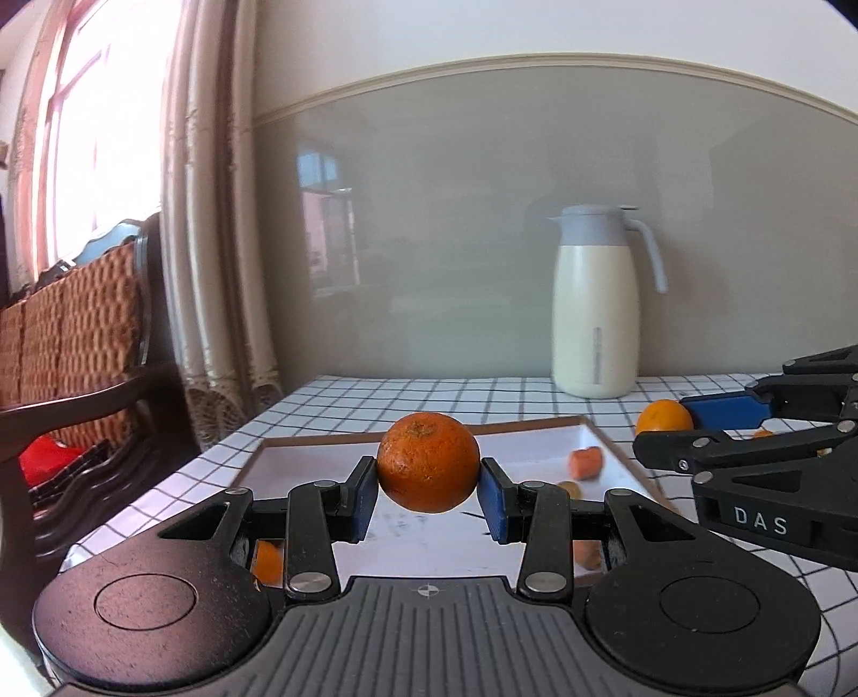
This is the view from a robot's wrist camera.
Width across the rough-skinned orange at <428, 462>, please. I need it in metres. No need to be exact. 0.04m
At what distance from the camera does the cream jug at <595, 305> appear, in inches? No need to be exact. 20in
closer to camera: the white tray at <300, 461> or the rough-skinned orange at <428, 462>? The rough-skinned orange
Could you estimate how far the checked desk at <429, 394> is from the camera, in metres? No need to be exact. 0.63m
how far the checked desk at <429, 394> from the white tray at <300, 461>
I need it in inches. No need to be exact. 11in
